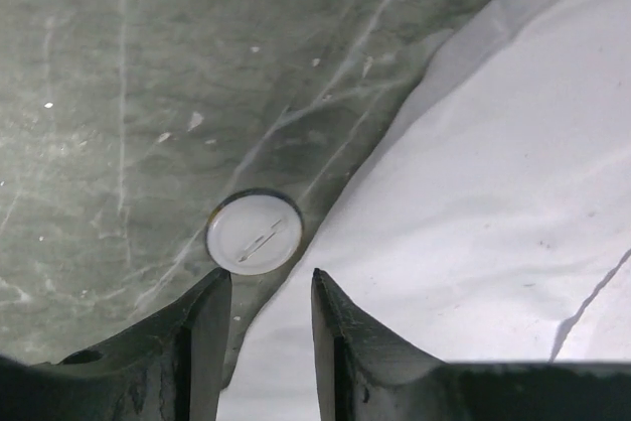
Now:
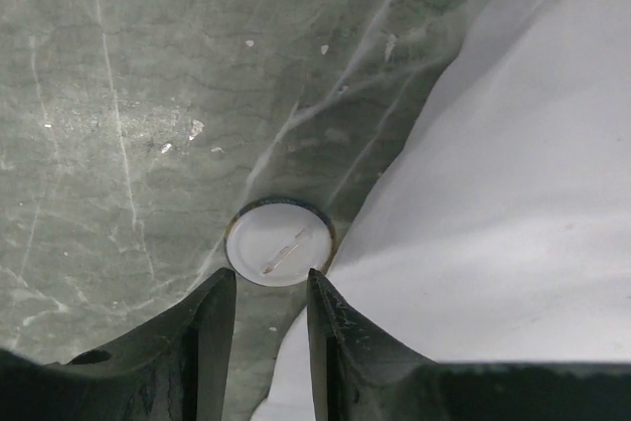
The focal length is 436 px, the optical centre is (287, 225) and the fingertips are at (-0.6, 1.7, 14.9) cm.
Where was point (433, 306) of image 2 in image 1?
[380, 294]
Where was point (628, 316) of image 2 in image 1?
[522, 302]
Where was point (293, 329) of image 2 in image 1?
[258, 320]
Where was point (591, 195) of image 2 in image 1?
[505, 199]
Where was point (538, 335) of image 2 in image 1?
[458, 320]
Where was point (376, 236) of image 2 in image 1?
[345, 229]
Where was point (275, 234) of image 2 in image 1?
[253, 224]
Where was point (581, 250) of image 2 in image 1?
[494, 245]
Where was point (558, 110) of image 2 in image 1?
[489, 129]
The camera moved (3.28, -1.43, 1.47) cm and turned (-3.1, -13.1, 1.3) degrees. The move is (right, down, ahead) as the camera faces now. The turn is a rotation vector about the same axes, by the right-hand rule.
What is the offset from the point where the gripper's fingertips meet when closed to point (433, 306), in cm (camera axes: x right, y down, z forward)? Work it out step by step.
In image 1: (380, 294)
Lens distortion: small
Without the rotation = (380, 294) rotated by (3.1, 13.1, -1.3) degrees = (492, 271)
Parallax in x = 492 - 433 = 59 px
Pixels from centre = 492 - 287 = 205 px
Depth = (focal length * move right - pixels from centre * move ahead) / parallax = (436 * 3.28 - 205 * 1.47) / 59 = (1430.08 - 301.35) / 59 = 1128.73 / 59 = 19.1 cm
Right of the camera = (x - centre x) * depth / focal length = (433 - 287) * 19.1 / 436 = 6.4 cm
Down from the camera = (y - centre y) * depth / focal length = (306 - 225) * 19.1 / 436 = 3.5 cm
Offset = (right, down, depth) - fingertips = (6.4, 3.5, 19.1) - (-0.6, 1.7, 14.9) = (7.0, 1.8, 4.2) cm
Would the fingertips close on that exact spot? no
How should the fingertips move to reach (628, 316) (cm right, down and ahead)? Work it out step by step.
In image 1: (522, 302)
Lens distortion: small
Without the rotation = (522, 302) rotated by (3.1, 13.1, -1.3) degrees = (671, 281)
Parallax in x = 671 - 628 = 43 px
Pixels from centre = 671 - 287 = 384 px
Depth = (focal length * move right - pixels from centre * move ahead) / parallax = (436 * 3.28 - 384 * 1.47) / 43 = (1430.08 - 564.48) / 43 = 865.6 / 43 = 20.1 cm
Right of the camera ≈ 16.0 cm
Down from the camera ≈ 4.3 cm
Offset = (right, down, depth) - fingertips = (16.0, 4.3, 20.1) - (-0.6, 1.7, 14.9) = (16.6, 2.6, 5.2) cm
Would the fingertips close on that exact spot? no
